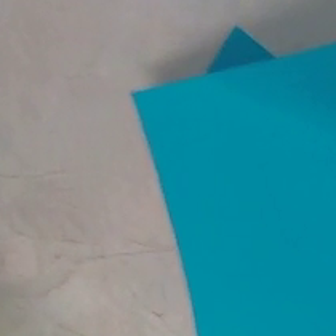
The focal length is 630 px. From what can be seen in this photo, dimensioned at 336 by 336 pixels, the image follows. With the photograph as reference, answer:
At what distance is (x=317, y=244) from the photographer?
17.4 cm

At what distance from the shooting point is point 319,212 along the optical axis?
172mm

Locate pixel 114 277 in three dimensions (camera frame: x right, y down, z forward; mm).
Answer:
(-19, 40, 224)

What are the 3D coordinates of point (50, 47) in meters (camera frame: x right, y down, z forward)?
(-0.041, -0.041, 0.225)

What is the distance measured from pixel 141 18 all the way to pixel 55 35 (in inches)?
1.47

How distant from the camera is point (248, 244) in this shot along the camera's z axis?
187mm

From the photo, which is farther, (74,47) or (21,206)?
(21,206)

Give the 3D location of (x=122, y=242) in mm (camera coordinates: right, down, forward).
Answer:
(-16, 26, 219)

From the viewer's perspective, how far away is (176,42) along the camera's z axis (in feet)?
0.64

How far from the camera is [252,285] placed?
18.9 centimetres

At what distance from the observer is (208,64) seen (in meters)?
0.19

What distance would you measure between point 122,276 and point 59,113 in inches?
2.44

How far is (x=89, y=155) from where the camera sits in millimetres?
222

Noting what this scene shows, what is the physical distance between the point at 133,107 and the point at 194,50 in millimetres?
29

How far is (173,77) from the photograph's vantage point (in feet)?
0.65

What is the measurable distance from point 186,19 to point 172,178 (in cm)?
4.7

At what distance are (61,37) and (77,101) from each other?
0.072 feet

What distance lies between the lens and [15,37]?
234 millimetres

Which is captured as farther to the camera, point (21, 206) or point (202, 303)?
point (21, 206)

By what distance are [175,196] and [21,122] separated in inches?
2.89
